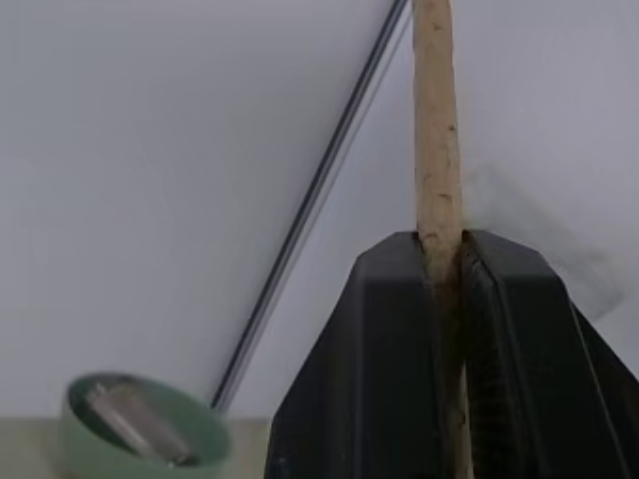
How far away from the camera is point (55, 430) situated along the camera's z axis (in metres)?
0.598

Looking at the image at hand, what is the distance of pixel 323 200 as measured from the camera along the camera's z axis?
938 millimetres

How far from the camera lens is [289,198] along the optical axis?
925 mm

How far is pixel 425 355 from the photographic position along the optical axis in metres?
0.067

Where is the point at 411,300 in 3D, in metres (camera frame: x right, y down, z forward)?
(0.009, 0.006, 0.072)

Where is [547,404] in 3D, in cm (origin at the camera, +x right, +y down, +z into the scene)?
(1.9, 1.4, 6.2)

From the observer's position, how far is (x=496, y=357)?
0.069 meters

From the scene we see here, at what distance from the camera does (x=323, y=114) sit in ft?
2.968

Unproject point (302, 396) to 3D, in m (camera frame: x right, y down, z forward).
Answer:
(-0.001, 0.015, 0.070)

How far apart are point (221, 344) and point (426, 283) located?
35.09 inches

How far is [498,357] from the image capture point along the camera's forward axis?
0.068m

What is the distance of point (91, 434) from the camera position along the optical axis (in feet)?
1.732

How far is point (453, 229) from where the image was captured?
0.091 metres
